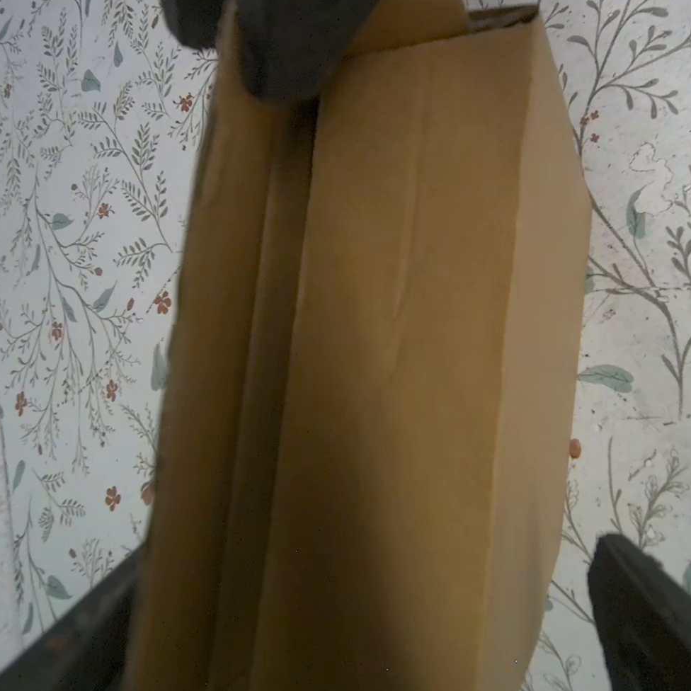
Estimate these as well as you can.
delta to the tan-brown cardboard paper box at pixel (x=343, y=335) (gripper frame):
Left: 1.0 cm, up: 3.7 cm and forward: 1.8 cm
